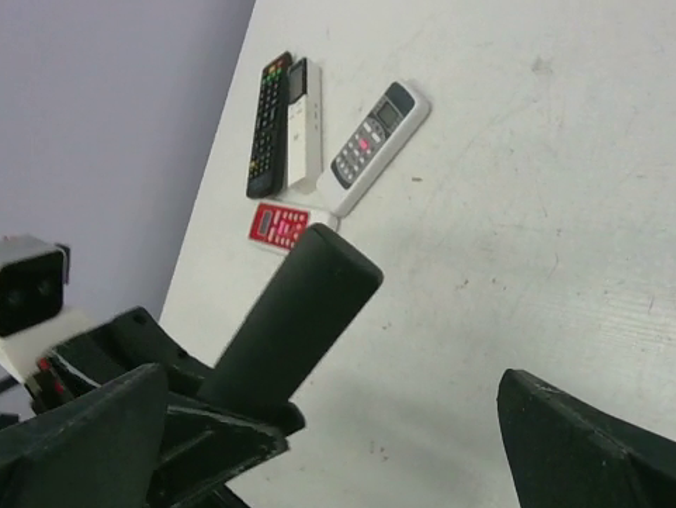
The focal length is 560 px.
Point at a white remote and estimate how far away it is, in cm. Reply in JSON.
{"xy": [402, 109], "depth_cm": 48.9}
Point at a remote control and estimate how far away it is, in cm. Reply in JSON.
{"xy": [267, 149], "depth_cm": 62.2}
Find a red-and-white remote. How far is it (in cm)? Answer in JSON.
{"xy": [280, 224], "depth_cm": 58.5}
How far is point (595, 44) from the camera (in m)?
0.387
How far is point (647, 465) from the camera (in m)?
0.081
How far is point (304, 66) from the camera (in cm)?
60.1
